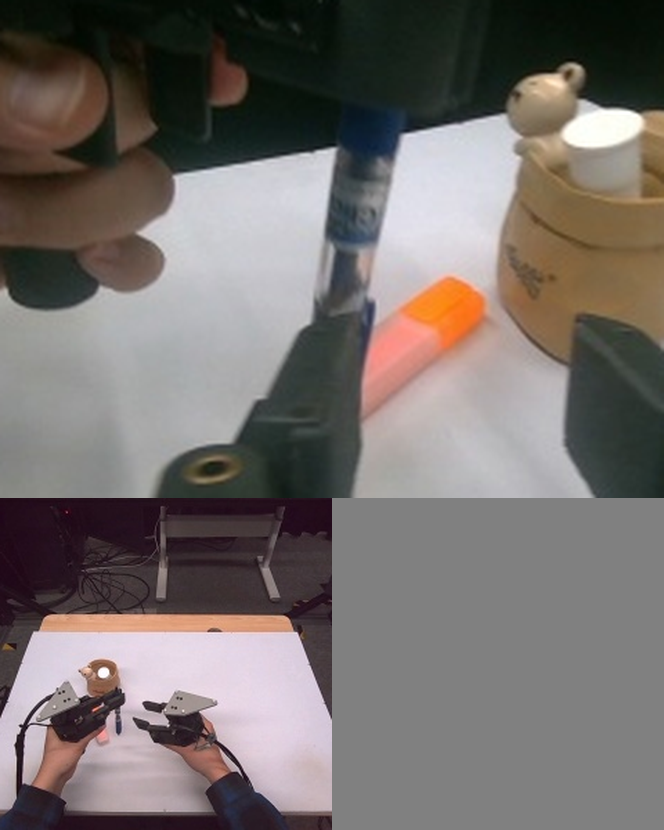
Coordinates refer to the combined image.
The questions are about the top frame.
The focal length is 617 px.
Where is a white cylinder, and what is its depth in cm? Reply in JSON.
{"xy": [603, 148], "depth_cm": 20.1}
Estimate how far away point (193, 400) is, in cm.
24.3
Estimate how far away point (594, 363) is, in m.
0.092
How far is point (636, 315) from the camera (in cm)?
23.9
